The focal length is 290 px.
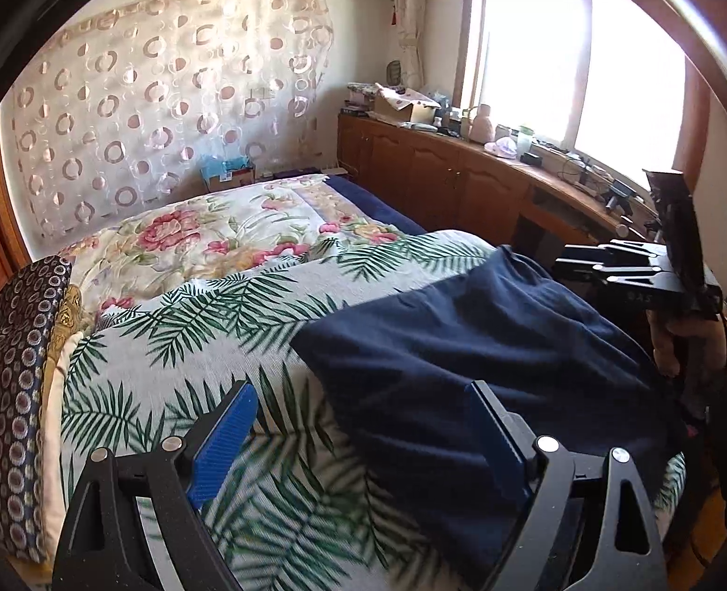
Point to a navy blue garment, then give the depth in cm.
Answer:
[465, 350], 18.9 cm

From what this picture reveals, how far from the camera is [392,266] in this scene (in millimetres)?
312

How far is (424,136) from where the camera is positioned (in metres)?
1.372

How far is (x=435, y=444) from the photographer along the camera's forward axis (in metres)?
0.139

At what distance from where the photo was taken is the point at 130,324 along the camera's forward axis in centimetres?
21.8

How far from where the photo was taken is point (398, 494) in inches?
5.42

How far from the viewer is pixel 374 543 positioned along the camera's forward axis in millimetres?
119

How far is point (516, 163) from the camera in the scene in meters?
1.138

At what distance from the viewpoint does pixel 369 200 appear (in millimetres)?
1132

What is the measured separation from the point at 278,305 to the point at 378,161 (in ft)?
5.678

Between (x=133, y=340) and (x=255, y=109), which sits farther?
(x=255, y=109)

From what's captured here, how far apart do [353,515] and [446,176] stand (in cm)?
150.0

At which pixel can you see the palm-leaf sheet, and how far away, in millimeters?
[189, 365], 196 millimeters

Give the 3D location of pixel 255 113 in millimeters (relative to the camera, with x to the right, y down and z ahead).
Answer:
(-688, -1193, 1518)

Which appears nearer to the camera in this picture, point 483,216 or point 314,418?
point 314,418

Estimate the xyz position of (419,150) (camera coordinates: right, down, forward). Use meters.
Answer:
(0.307, -0.802, 1.442)

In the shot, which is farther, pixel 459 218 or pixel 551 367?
pixel 459 218

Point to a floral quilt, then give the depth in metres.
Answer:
(217,233), 0.830 metres

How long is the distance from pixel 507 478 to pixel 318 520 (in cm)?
12.0

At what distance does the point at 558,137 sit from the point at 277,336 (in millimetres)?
1773
